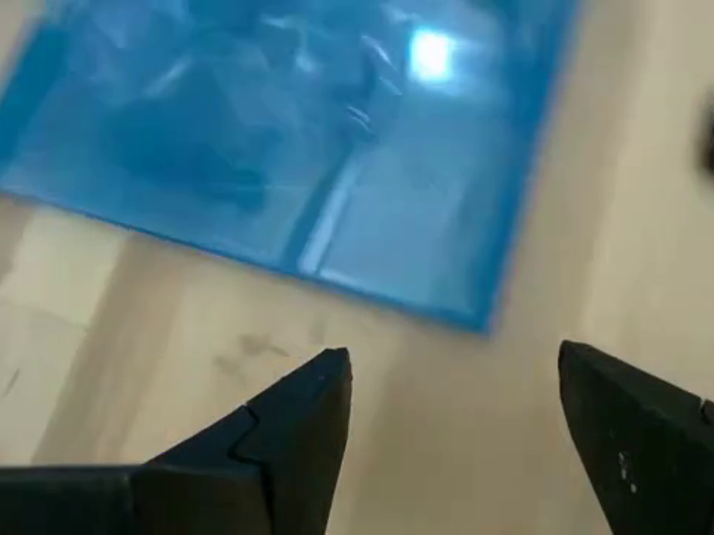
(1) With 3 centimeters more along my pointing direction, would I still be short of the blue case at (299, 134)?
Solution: yes
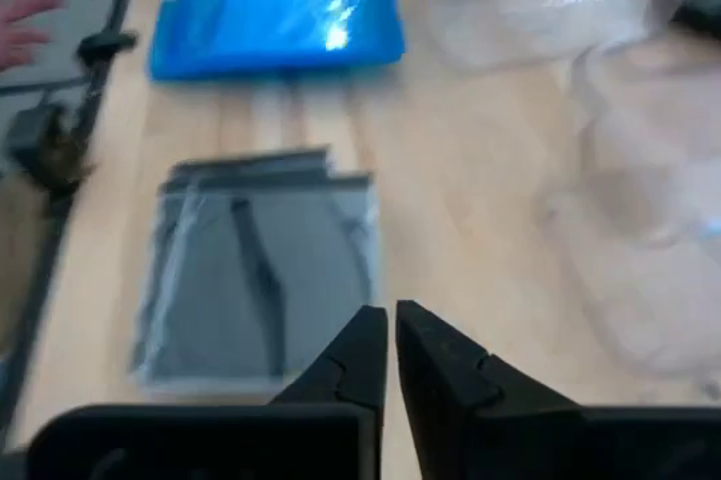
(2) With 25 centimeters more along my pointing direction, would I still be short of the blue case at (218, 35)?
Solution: yes
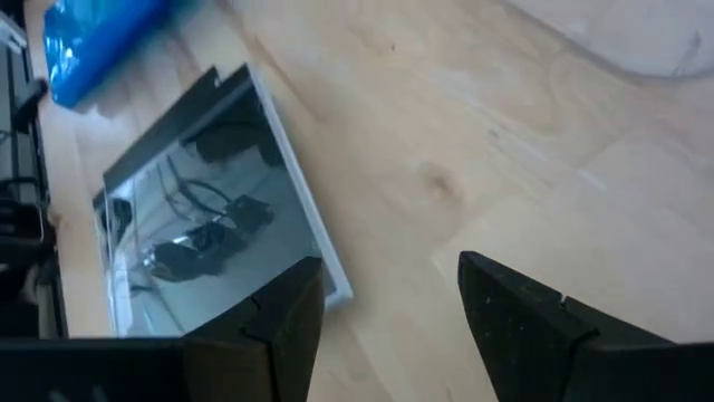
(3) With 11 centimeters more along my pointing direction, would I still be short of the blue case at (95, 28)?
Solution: yes
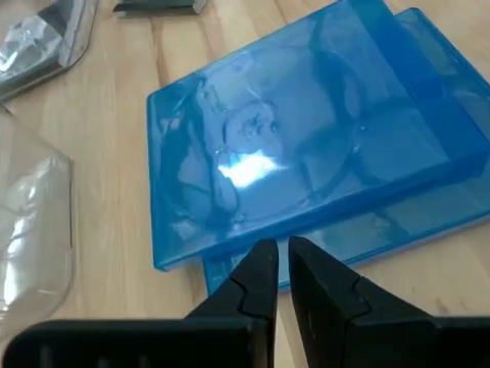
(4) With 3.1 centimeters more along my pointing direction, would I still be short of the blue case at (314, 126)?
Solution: yes
